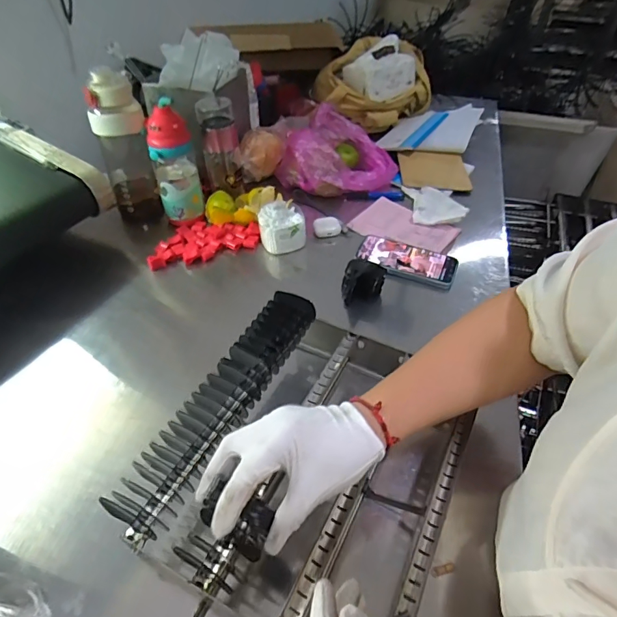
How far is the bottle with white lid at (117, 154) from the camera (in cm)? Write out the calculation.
Endpoints: (101, 66), (145, 223)
Real span ≈ 29.3 cm
Apparent span = sqrt((145 - 101)^2 + (223 - 66)^2) = 163 px
Focal length ≈ 440 px
Depth = focal length * real span / apparent span = 440 * 29.3 / 163 = 79.1 cm
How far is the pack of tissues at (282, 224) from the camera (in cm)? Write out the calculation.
Endpoints: (278, 199), (278, 255)
Real span ≈ 9.8 cm
Apparent span = 255 - 199 = 56 px
Depth = focal length * real span / apparent span = 440 * 9.8 / 56 = 77.0 cm
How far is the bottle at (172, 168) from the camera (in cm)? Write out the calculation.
Endpoints: (160, 96), (188, 221)
Real span ≈ 23.0 cm
Apparent span = sqrt((188 - 160)^2 + (221 - 96)^2) = 128 px
Depth = focal length * real span / apparent span = 440 * 23.0 / 128 = 79.1 cm
